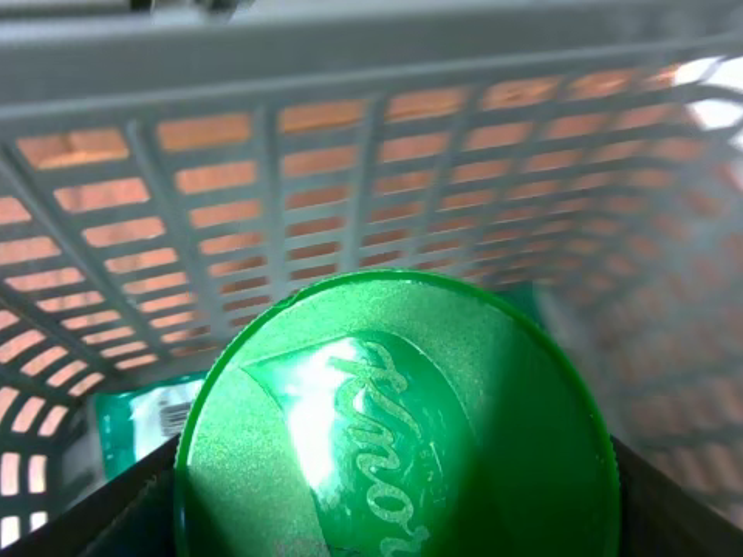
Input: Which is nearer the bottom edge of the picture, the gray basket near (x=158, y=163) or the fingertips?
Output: The fingertips are nearer the bottom of the picture than the gray basket near (x=158, y=163).
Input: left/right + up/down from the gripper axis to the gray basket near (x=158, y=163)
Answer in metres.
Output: The gripper should go 0.07 m to the left and 0.04 m up.
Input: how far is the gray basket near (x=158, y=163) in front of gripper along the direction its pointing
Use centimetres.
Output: 9 cm forward.
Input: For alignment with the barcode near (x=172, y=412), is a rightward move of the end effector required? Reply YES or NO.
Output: NO
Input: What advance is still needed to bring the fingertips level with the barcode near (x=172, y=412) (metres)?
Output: 0.17 m from the fingertips.
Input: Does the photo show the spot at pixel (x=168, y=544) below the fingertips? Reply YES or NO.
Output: YES.
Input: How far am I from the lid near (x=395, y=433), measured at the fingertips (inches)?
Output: About 1 in.
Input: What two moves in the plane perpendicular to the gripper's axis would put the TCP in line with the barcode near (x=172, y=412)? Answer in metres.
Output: To line the gripper up with the barcode near (x=172, y=412) in its own frame, it should move 0.13 m to the left and 0.13 m down.
